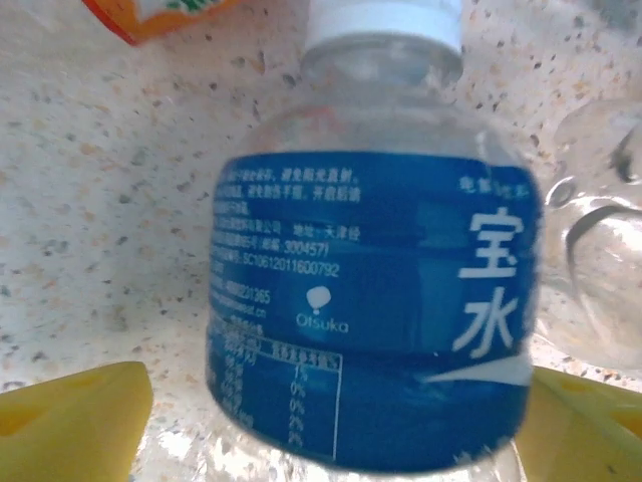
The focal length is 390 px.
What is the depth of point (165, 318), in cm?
11.0
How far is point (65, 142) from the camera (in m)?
0.102
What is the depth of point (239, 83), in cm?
10.7
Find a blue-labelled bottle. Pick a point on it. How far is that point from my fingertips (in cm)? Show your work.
Where the fingertips would meet: pixel (326, 384), depth ~ 9.3 cm
Blue-labelled bottle: pixel (371, 291), depth ~ 5.2 cm
Forward = object depth - fingertip depth = 5.2 - 9.3 = -4.1 cm
Right of the fingertips ~ 0.5 cm
Down from the fingertips ~ -2.7 cm
Total distance = sqrt(forward**2 + right**2 + down**2) = sqrt((-4.1)**2 + 0.5**2 + (-2.7)**2) = 4.9 cm
